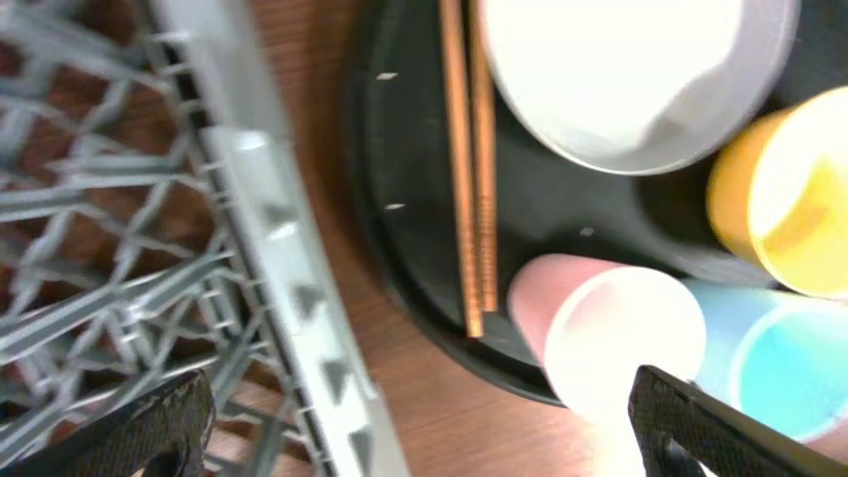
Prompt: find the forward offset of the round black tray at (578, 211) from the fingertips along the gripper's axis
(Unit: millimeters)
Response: Close to 184 millimeters.

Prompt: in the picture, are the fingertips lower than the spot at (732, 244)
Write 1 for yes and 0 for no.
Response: 1.

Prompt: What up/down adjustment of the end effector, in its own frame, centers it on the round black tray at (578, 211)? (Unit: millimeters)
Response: The gripper should go 33 millimeters down.

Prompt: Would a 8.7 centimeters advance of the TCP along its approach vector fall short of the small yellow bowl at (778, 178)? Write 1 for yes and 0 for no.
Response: 1

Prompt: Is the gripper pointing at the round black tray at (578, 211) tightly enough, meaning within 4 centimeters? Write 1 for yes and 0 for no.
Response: 0

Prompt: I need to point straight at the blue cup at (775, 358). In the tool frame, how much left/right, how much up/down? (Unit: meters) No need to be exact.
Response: You'd move 0.21 meters to the right and 0.10 meters down.

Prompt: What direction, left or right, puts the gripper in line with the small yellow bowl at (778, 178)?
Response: That's right.

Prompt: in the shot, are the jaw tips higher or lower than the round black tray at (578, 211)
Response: In the shot, the jaw tips appear lower than the round black tray at (578, 211).

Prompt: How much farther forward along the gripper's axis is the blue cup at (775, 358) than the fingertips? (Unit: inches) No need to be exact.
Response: 5 inches or so.

